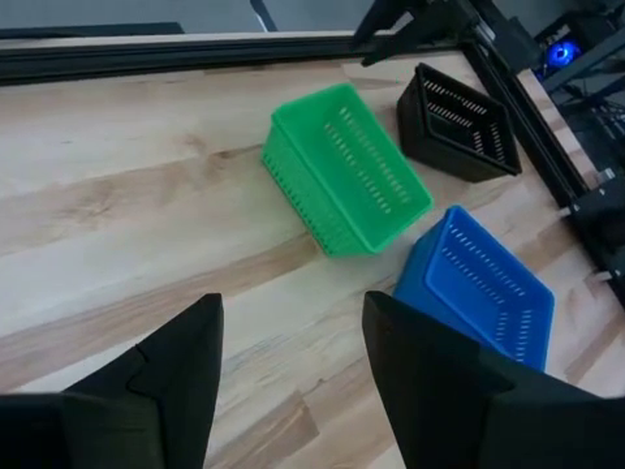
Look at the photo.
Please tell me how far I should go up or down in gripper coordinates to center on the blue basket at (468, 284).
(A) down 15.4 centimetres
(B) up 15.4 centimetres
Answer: A
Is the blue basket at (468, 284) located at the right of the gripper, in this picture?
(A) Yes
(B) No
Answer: A
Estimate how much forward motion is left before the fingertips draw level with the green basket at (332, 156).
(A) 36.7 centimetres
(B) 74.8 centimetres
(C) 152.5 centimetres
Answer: A
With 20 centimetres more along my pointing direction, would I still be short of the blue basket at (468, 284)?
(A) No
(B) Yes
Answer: B
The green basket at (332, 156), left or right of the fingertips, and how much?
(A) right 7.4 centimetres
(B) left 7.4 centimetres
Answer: A
